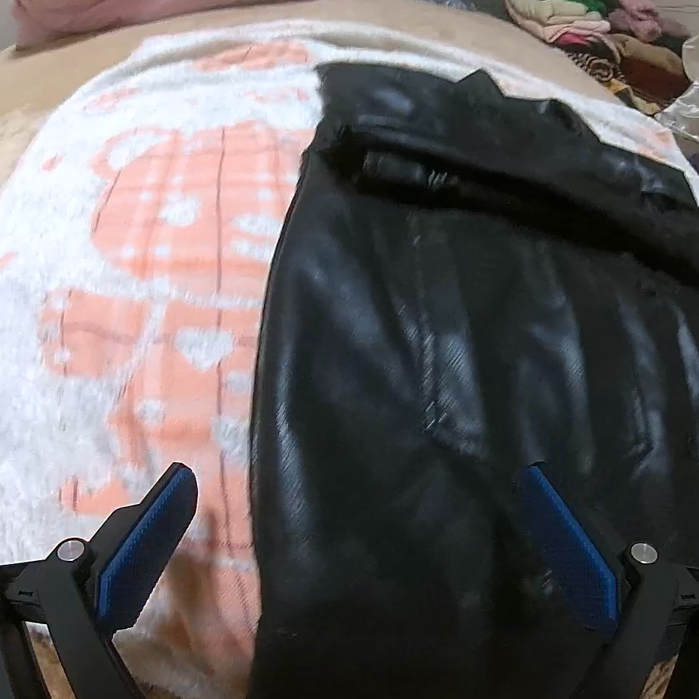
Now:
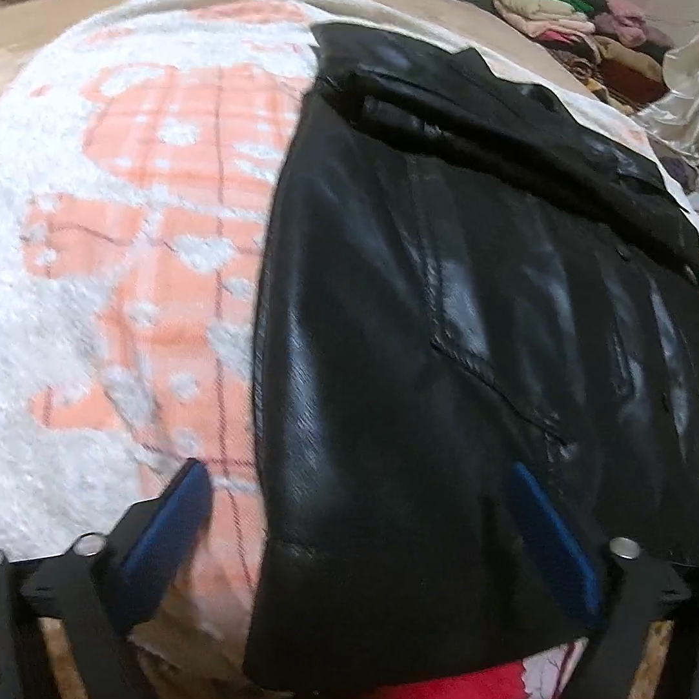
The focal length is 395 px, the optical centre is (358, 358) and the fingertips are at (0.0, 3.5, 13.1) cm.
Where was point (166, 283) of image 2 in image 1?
[171, 380]
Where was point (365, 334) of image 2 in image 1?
[354, 427]
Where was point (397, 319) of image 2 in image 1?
[387, 408]
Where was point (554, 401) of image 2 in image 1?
[557, 474]
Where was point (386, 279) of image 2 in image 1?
[377, 365]
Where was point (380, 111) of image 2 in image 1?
[380, 165]
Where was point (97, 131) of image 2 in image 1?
[104, 213]
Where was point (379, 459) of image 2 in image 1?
[365, 551]
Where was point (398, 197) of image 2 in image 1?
[395, 266]
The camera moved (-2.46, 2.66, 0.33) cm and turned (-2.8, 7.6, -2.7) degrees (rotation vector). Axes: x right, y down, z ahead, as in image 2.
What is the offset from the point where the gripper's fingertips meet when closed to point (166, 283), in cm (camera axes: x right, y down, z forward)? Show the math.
In image 1: (171, 380)
Lens distortion: too large to triangulate
Depth by eye ≈ 13.8 cm
Right of the camera ≈ -7.4 cm
Down from the camera ≈ -2.9 cm
From the fingertips = (right, down, depth) - fingertips = (-7.4, -2.9, 13.8) - (0.0, 3.5, 13.1) = (-7.4, -6.4, 0.7) cm
Between the fingers? no
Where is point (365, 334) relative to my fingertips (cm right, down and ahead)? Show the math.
In image 1: (354, 427)
Lens distortion: small
With the camera's turn undone = (354, 427) rotated by (2.8, -7.6, 2.7) degrees = (299, 406)
Shift in y = 406 - 334 = 72 px
Pixels from centre = 406 - 358 = 48 px
Depth = (focal length · move down - pixels from centre · move ahead) / shift = (395 · 2.66 - 48 · 0.33) / 72 = (1050.7 - 15.84) / 72 = 1034.86 / 72 = 14.4 cm
Right of the camera = (x - centre x) · depth / focal length = (365 - 358) · 14.4 / 395 = 0.3 cm
Down from the camera = (y - centre y) · depth / focal length = (334 - 358) · 14.4 / 395 = -0.9 cm
From the fingertips = (right, down, depth) - fingertips = (0.3, -0.9, 14.4) - (0.0, 3.5, 13.1) = (0.3, -4.4, 1.3) cm
Between the fingers? no
